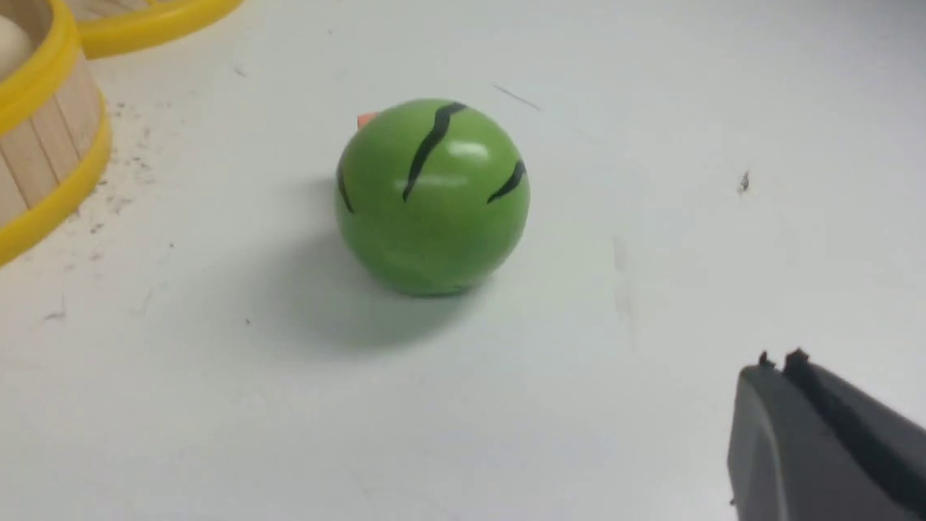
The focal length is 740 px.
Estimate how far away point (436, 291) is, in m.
0.286
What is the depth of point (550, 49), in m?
0.469
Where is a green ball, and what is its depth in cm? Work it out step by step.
Location: (433, 195)
Edge pixels: (432, 98), (432, 297)
Apparent size = 297 - 98 = 199 px
True size: about 7.5 cm
Distance = focal length * true size / apparent size = 740 * 7.5 / 199 = 27.9 cm
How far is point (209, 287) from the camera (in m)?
0.303
